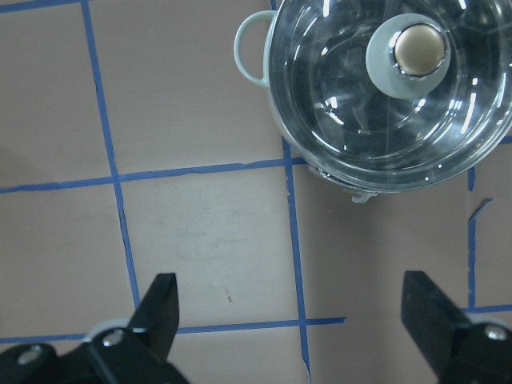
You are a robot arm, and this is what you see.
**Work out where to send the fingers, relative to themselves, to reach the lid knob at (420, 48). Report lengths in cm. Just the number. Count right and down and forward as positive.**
(10.5, -11.8, 15.6)

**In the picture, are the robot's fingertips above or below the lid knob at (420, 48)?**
below

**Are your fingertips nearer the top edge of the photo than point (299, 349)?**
yes

